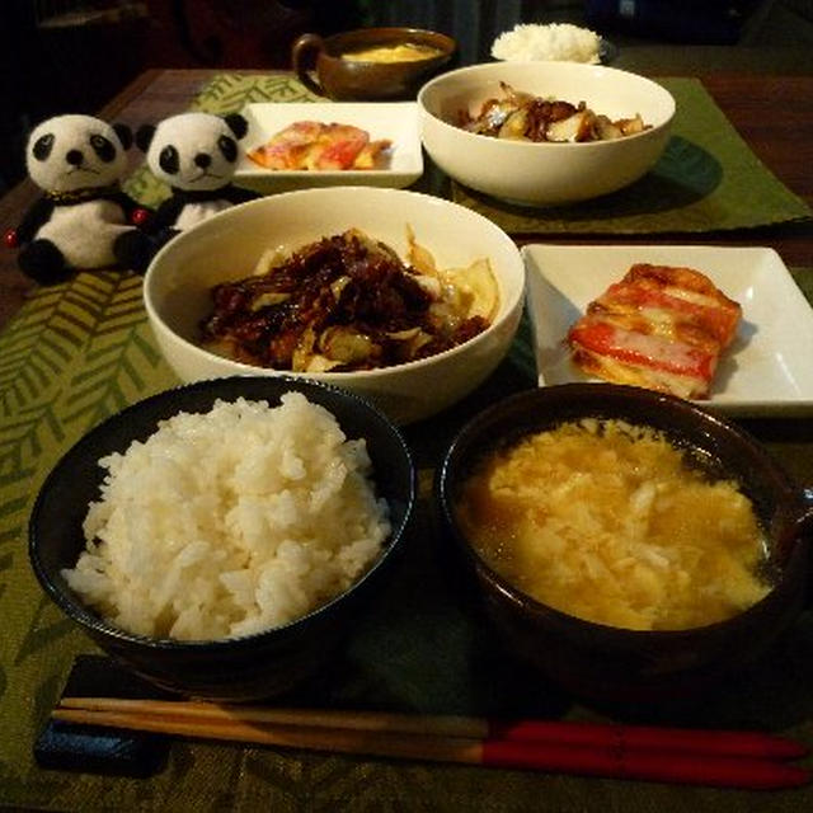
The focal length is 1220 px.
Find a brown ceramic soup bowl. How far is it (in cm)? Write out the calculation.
Position in the image: (611, 645)
Edges: (441, 465), (786, 625)
Span in the image = √((786 - 441)² + (625 - 465)²) = 380 px
Actual span ≈ 12.4 cm
Depth = focal length × actual span / span in the image = 1220 × 12.4 / 380 = 39.8 cm
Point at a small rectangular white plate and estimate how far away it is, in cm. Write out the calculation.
Position in the image: (339, 113)
Edges: (241, 147), (419, 140)
Span in the image = √((419 - 241)² + (147 - 140)²) = 178 px
Actual span ≈ 10.5 cm
Depth = focal length × actual span / span in the image = 1220 × 10.5 / 178 = 72.0 cm
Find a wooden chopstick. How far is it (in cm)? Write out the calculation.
Position in the image: (460, 738)
Edges: (53, 713), (806, 774)
Span in the image = √((806 - 53)² + (774 - 713)²) = 755 px
Actual span ≈ 24.6 cm
Depth = focal length × actual span / span in the image = 1220 × 24.6 / 755 = 39.8 cm
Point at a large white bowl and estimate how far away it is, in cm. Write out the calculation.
Position in the image: (308, 225)
Edges: (147, 271), (521, 297)
Span in the image = √((521 - 147)² + (297 - 271)²) = 375 px
Actual span ≈ 16.5 cm
Depth = focal length × actual span / span in the image = 1220 × 16.5 / 375 = 53.7 cm
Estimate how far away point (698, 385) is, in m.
0.495
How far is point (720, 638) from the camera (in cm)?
38.2
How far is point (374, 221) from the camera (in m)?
0.571
